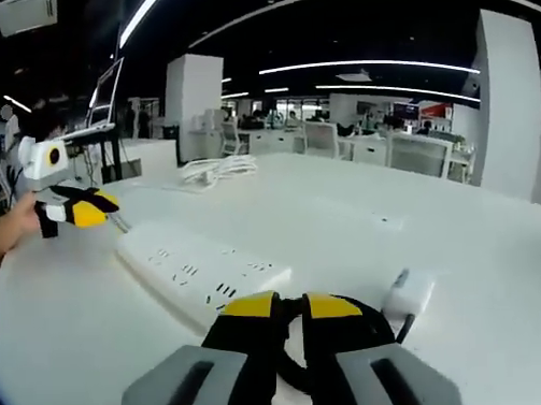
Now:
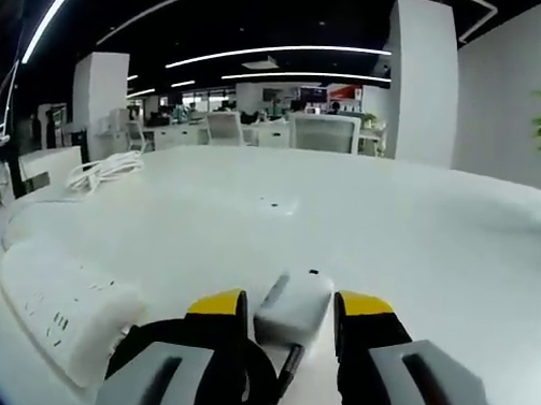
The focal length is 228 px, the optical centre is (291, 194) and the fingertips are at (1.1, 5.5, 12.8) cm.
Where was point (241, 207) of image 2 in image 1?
[357, 219]
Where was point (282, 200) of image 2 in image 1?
[390, 216]
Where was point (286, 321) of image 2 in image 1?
[409, 298]
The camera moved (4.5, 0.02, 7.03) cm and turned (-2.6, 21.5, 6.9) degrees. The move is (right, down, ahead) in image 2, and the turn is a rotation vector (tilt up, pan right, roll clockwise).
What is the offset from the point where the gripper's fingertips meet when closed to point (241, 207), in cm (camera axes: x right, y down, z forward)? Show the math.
Match in image 1: (357, 219)
Lens distortion: too large to triangulate
Estimated depth ≈ 33.6 cm
Right of the camera ≈ -7.6 cm
Down from the camera ≈ 2.0 cm
Offset = (right, down, depth) - fingertips = (-7.6, 2.0, 33.6) - (1.1, 5.5, 12.8) = (-8.7, -3.5, 20.8) cm
Between the fingers? no
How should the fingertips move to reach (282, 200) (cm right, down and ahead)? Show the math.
Match in image 1: (390, 216)
Lens distortion: too large to triangulate
Estimated depth ≈ 37.3 cm
Right of the camera = (x - centre x) * depth / focal length = (282 - 291) * 37.3 / 228 = -1.5 cm
Down from the camera = (y - centre y) * depth / focal length = (200 - 194) * 37.3 / 228 = 1.0 cm
Offset = (right, down, depth) - fingertips = (-1.5, 1.0, 37.3) - (1.1, 5.5, 12.8) = (-2.6, -4.5, 24.5) cm
Between the fingers? no
